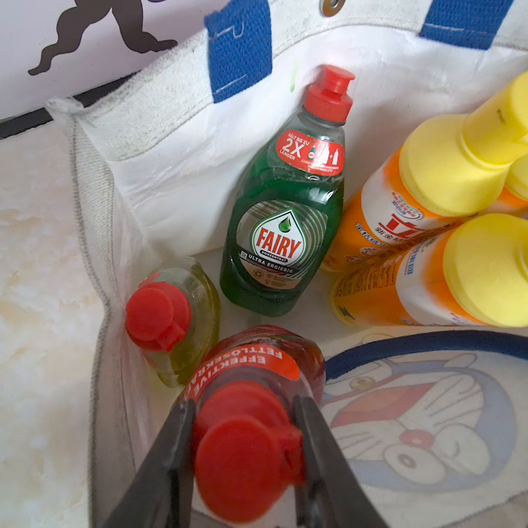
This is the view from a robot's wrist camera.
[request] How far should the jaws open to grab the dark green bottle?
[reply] 78mm
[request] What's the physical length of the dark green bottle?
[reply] 189mm
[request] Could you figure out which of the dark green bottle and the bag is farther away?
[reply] The dark green bottle
